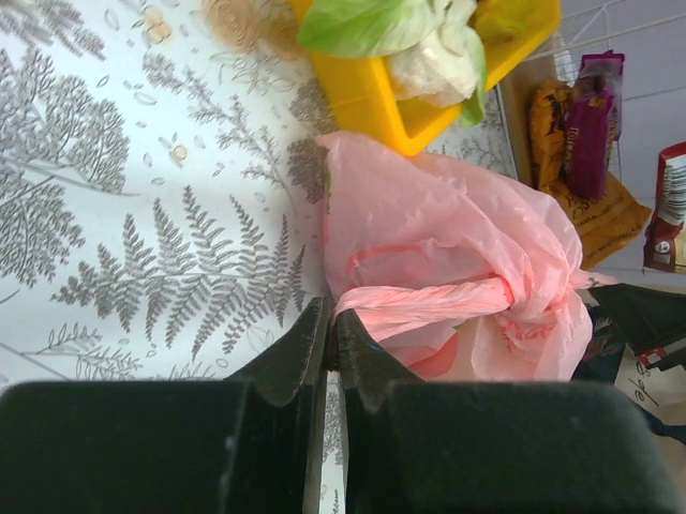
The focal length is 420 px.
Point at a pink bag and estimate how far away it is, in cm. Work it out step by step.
Position in the image: (453, 259)
Endpoints: (324, 224), (591, 325)
Size in pixels = sqrt((591 - 324)^2 + (325 - 224)^2) = 285 px
Physical size: about 17.3 cm
Distance from the camera = focal length * physical size / size in pixels = 420 * 17.3 / 285 = 25.5 cm
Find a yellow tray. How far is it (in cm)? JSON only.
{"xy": [362, 102], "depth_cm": 27.8}
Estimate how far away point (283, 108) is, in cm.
28.6
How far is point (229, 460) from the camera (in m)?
0.037
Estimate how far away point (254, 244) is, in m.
0.276
